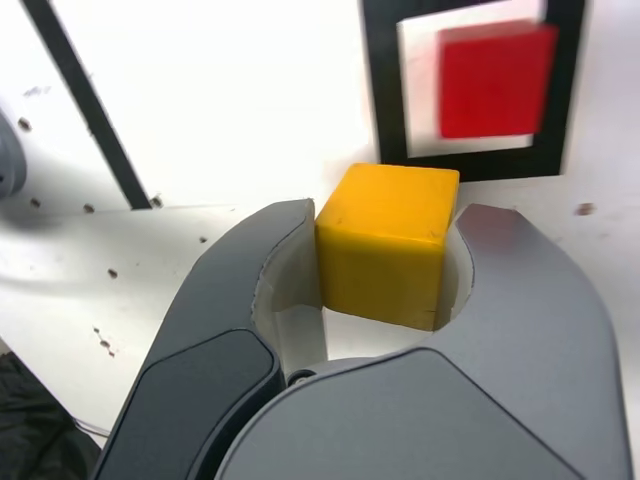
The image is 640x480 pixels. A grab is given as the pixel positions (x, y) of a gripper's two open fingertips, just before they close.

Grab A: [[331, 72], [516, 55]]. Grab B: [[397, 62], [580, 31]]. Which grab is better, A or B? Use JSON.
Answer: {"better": "B", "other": "finger_hits_object"}

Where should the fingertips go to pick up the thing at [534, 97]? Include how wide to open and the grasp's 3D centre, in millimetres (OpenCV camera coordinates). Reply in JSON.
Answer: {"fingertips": [[412, 80], [557, 67]], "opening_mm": 63, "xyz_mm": [76, -77, 180]}

